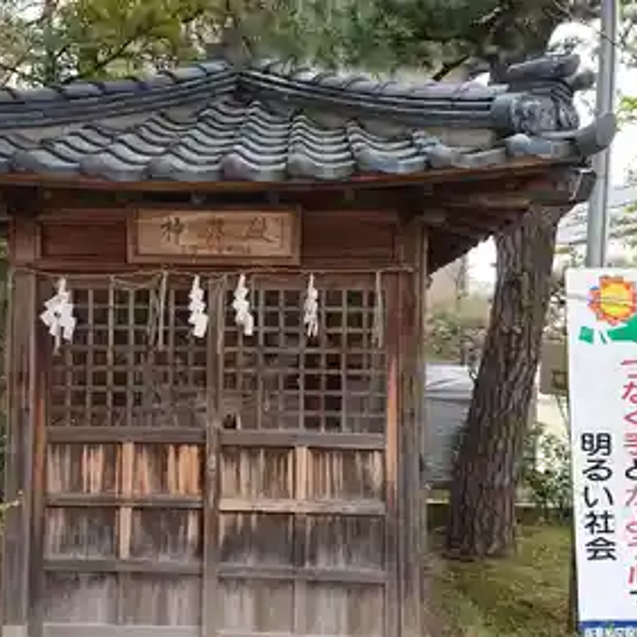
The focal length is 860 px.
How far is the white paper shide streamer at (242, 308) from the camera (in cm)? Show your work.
Opposite edges: (240, 274), (250, 336)
Physical span ≈ 39.6 cm
Apparent span = √((250 - 240)² + (336 - 274)²) = 63 px
Depth = focal length × physical span / apparent span = 860 × 39.6 / 63 = 540.6 cm
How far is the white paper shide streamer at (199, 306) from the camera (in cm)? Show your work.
Opposite edges: (198, 275), (198, 337)
Physical span ≈ 39.4 cm
Apparent span = 337 - 275 = 62 px
Depth = focal length × physical span / apparent span = 860 × 39.4 / 62 = 546.5 cm
